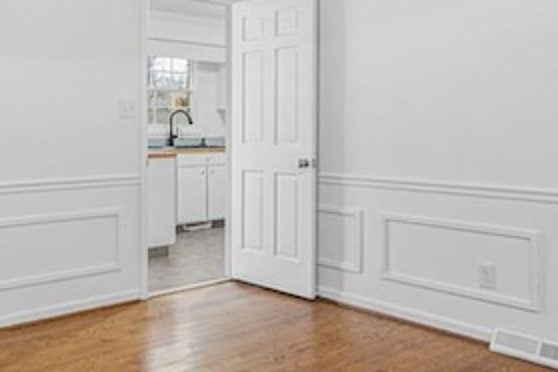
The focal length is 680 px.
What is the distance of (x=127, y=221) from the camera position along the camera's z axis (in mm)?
4531

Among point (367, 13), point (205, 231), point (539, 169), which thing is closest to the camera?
point (539, 169)

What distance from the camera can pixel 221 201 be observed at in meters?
7.73

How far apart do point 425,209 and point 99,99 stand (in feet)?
7.09

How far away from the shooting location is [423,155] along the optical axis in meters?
4.14

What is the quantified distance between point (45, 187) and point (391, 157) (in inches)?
84.9

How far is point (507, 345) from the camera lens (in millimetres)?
3754

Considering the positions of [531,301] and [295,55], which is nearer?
[531,301]

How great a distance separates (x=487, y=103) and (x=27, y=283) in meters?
2.88

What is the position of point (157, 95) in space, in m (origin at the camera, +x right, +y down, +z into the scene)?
(-1.48, -1.10, 8.00)

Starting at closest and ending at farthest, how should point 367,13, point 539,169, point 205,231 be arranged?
point 539,169 < point 367,13 < point 205,231

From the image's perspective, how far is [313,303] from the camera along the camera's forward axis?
466 cm

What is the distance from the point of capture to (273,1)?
15.5 ft

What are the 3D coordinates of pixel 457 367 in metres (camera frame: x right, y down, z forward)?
(0.87, 0.88, 3.55)

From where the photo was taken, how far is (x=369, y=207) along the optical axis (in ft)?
14.6

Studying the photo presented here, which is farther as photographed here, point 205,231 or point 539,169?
point 205,231

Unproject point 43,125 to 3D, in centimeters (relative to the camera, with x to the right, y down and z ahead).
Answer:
(-146, -38, 406)

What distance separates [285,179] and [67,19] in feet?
6.04

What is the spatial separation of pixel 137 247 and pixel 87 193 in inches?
21.1

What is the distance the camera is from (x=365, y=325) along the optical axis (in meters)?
4.19

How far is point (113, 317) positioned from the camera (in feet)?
13.9

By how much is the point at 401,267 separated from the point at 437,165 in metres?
0.68

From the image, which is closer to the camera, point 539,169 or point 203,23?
point 539,169
